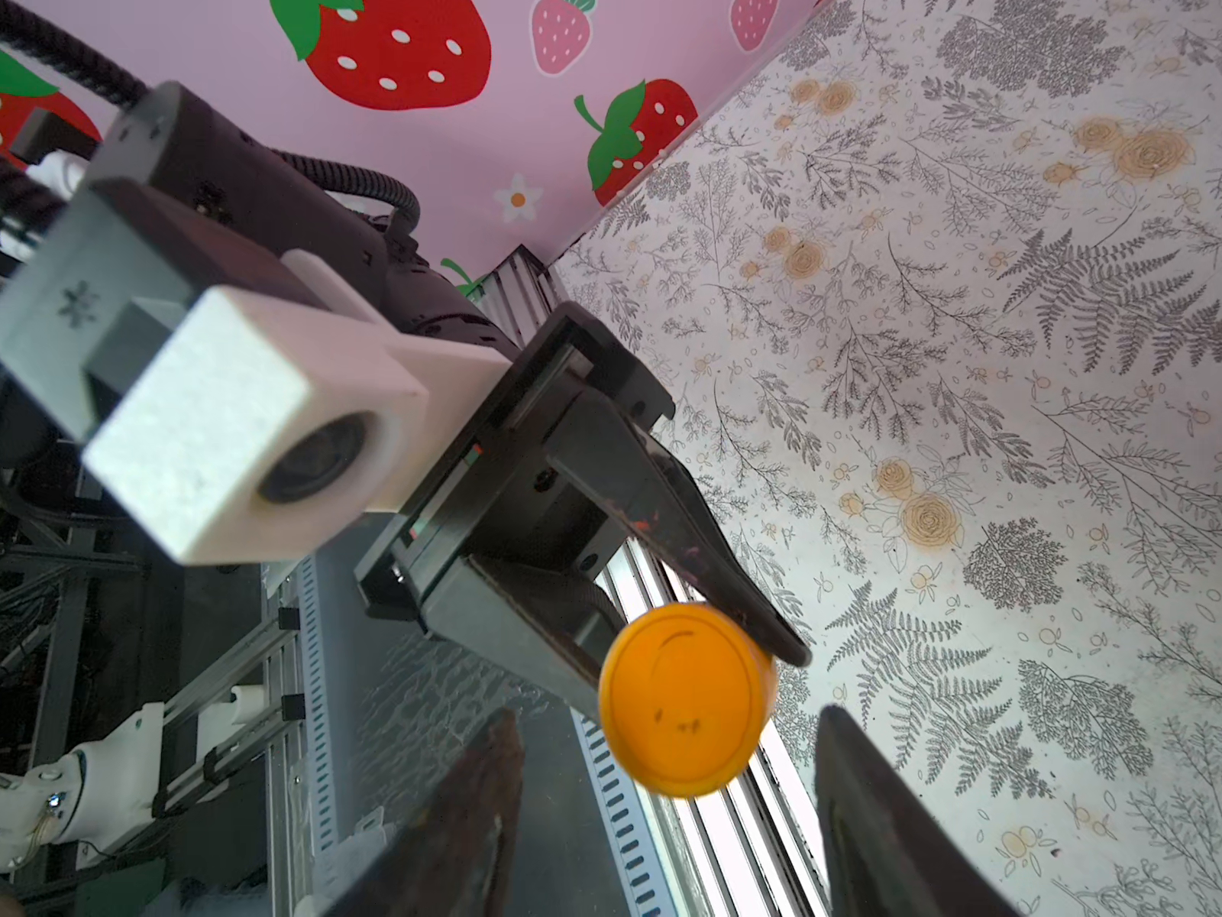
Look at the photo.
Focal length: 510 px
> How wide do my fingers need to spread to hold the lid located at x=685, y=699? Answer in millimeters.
33 millimeters.
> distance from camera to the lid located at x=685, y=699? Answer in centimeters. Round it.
10 centimeters.
